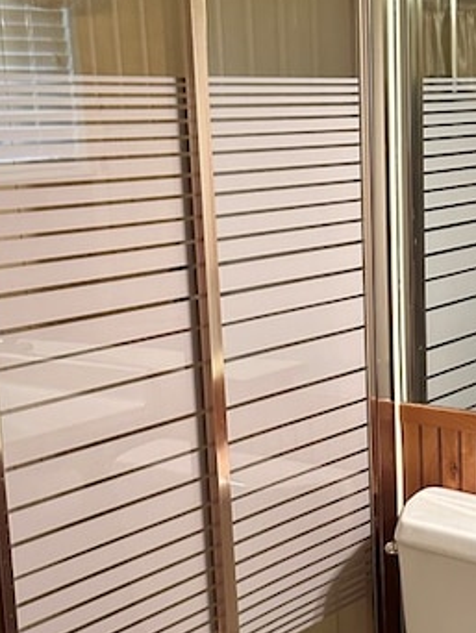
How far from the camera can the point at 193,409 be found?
177 centimetres

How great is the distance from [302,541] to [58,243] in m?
0.74

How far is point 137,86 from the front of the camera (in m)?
1.65

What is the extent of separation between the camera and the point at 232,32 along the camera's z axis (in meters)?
1.80

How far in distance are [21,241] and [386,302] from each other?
0.80 meters

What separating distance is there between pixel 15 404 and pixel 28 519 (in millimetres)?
164

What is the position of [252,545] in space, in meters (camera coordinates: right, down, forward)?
(0.02, 0.38, 1.90)

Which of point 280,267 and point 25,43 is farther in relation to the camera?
point 280,267

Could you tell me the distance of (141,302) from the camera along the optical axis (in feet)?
5.50

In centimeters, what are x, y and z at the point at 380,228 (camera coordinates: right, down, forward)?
(25, -16, 205)

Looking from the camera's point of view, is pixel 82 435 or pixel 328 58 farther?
pixel 328 58

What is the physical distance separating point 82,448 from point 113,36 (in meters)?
0.59

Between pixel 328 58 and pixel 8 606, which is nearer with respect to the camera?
pixel 8 606

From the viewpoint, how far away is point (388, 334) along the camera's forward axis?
2.09 metres

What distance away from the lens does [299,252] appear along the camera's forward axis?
191cm

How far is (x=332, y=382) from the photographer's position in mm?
2002

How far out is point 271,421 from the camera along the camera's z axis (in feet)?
6.24

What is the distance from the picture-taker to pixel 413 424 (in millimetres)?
2075

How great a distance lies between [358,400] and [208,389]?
1.25ft

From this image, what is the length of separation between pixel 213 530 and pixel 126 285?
17.3 inches

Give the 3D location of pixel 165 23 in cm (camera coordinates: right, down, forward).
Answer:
(-11, -43, 168)
